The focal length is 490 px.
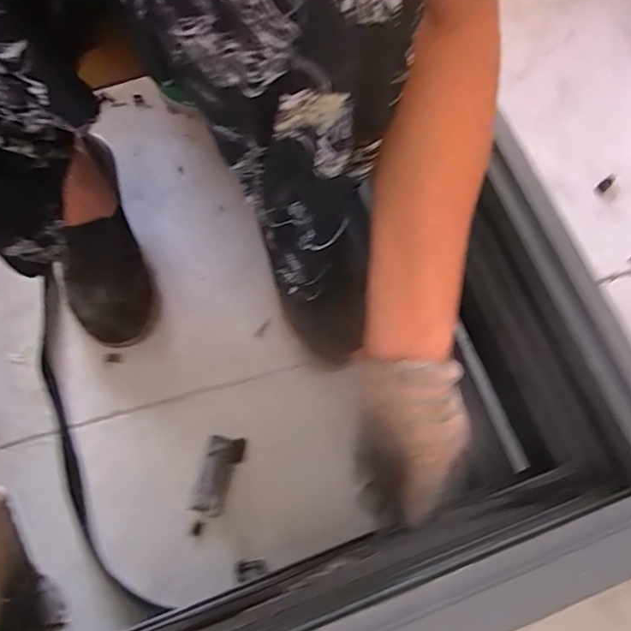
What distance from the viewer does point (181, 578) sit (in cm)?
48.1

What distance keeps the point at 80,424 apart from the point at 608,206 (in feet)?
2.242

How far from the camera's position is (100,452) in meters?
0.513

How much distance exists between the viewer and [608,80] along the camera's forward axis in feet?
2.253

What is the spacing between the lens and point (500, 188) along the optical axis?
1.193 ft

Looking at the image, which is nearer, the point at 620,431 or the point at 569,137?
the point at 620,431

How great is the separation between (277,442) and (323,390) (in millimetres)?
74

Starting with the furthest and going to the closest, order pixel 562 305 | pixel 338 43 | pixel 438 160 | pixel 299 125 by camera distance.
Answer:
pixel 562 305 → pixel 438 160 → pixel 299 125 → pixel 338 43

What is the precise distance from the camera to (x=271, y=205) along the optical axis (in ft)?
1.048

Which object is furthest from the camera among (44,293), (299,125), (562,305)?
(44,293)

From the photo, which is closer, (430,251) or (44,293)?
(430,251)

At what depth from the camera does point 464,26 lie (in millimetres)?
283

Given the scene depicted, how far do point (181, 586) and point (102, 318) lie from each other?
0.934ft

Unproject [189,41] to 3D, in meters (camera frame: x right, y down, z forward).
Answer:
(-0.050, -0.110, 0.195)

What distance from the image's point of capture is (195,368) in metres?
0.547

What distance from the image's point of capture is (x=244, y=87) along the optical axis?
20.8 cm

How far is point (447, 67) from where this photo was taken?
28.9 centimetres

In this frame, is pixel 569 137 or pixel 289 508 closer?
pixel 289 508

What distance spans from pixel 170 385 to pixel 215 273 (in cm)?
14.3

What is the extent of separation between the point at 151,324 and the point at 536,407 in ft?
1.311

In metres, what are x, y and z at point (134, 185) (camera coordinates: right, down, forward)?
(-0.226, -0.163, 0.609)

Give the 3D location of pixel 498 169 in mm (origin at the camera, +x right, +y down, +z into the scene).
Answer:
(137, -110, 363)

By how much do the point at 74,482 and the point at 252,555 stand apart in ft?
0.647
